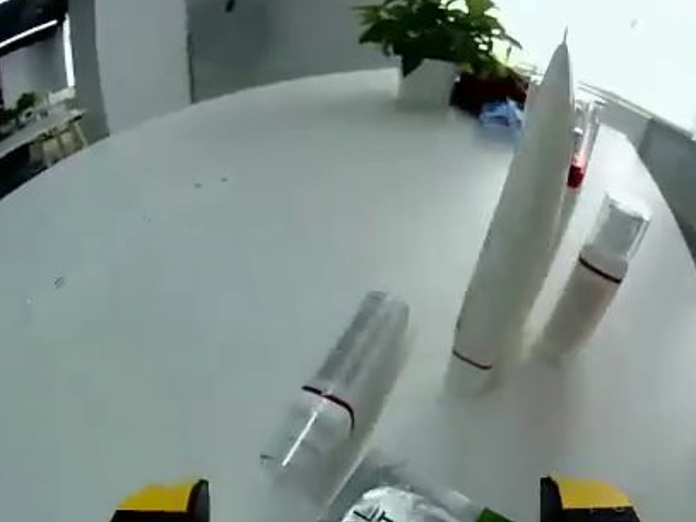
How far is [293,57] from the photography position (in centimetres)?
246.2

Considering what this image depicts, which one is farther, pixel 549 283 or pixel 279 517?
pixel 549 283

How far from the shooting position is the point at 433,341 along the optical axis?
226mm

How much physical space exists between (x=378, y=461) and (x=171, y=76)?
284.6cm

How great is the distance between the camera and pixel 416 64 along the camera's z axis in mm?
712

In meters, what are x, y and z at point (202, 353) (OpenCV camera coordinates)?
(-0.093, 0.056, 0.213)

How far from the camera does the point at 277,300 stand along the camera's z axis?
0.253 meters

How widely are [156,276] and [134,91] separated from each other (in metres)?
2.485

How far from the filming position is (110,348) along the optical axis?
8.36 inches

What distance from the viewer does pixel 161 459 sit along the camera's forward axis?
0.500ft

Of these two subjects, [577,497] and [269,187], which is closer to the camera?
[577,497]

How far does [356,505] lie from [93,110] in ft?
9.120

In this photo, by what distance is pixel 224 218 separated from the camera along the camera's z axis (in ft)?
1.151

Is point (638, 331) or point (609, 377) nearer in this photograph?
point (609, 377)

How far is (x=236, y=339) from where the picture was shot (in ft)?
0.731

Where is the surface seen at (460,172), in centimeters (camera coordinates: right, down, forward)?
(15.1, -12.6, 47.2)

